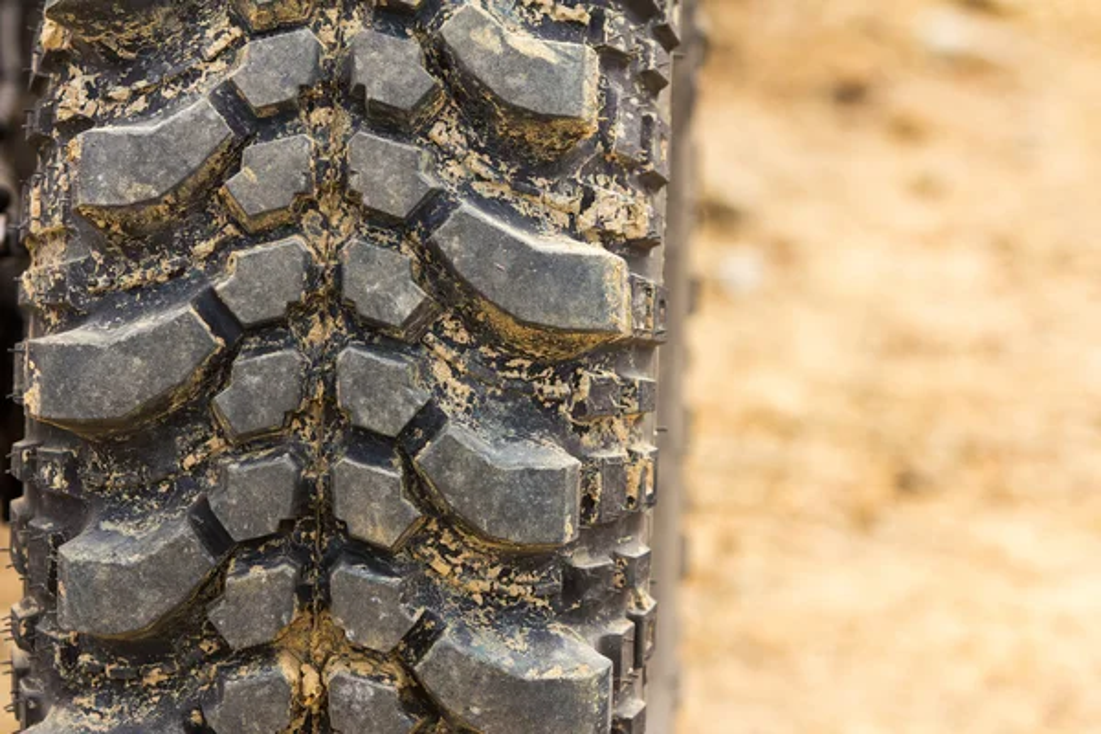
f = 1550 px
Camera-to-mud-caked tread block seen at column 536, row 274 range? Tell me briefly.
Estimated at 65.1 cm.

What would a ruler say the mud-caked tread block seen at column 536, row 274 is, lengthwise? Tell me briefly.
Roughly 8.8 cm.

